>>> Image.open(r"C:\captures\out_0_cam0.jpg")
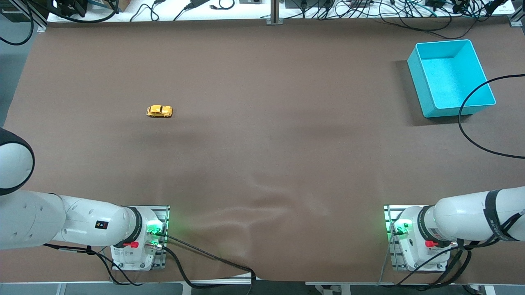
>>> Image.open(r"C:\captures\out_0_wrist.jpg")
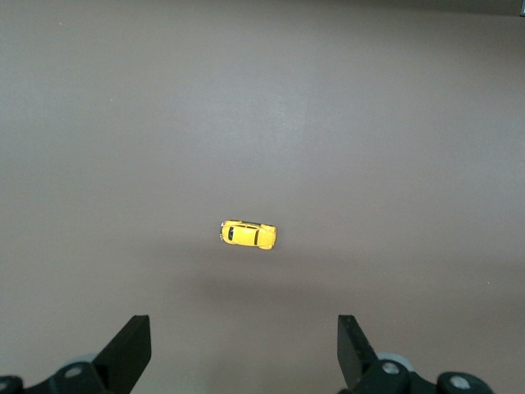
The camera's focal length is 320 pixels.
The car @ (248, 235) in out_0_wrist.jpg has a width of four centimetres.
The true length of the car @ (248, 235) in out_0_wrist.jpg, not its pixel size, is eleven centimetres.
